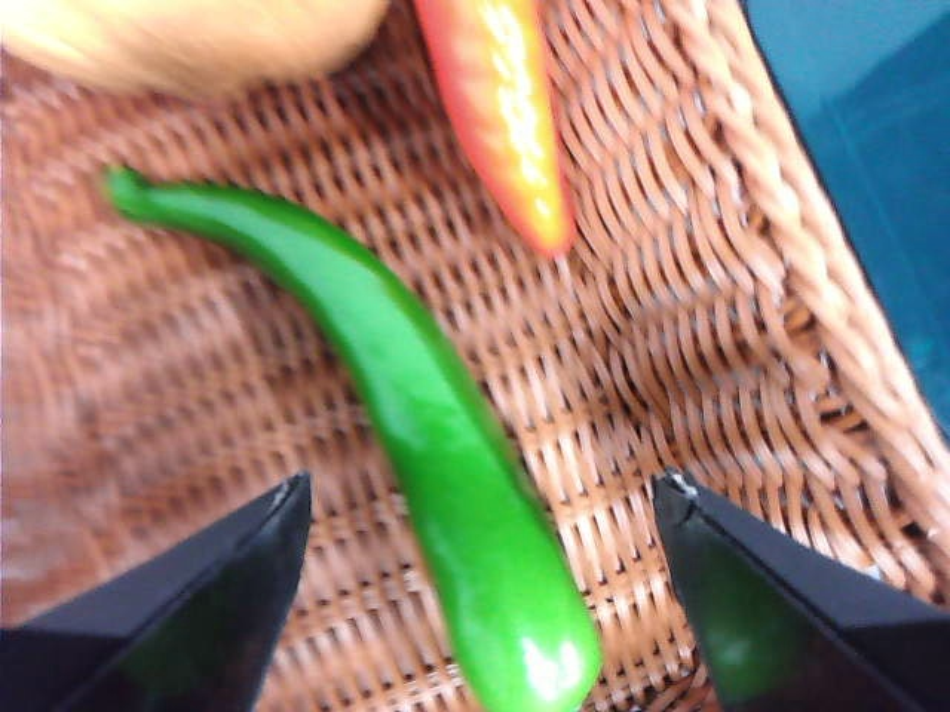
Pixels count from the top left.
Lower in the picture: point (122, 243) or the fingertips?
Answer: The fingertips.
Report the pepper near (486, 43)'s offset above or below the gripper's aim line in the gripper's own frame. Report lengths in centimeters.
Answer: Up: 8.4 centimeters.
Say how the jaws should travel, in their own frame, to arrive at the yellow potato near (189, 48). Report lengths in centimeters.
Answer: Left: 6.3 centimeters, up: 8.3 centimeters and forward: 4.3 centimeters.
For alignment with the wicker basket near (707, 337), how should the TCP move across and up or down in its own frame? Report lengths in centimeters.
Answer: Right: 4.8 centimeters and up: 2.4 centimeters.
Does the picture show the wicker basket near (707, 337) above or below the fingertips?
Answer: Above.
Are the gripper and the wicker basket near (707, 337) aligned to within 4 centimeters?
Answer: Nope.
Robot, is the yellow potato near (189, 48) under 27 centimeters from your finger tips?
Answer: Yep.
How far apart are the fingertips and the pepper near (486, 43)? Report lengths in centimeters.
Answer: 9.8 centimeters.
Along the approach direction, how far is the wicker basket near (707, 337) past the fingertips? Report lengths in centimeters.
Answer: 2.4 centimeters.
